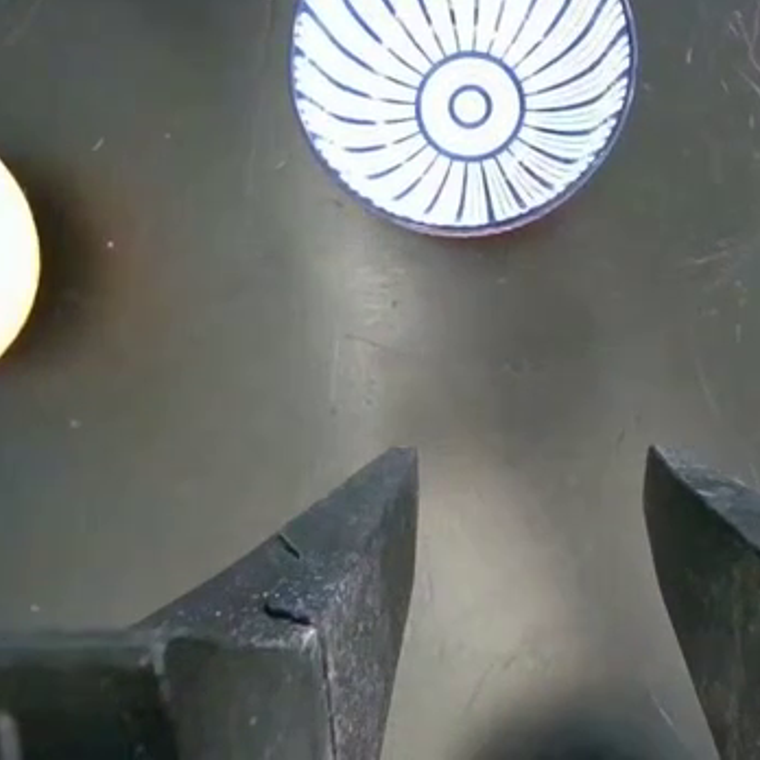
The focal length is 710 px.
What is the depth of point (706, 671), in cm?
8.5
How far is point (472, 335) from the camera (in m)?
0.301
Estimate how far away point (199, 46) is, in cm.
30.0
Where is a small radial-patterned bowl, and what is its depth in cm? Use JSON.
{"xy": [464, 70], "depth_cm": 28.9}
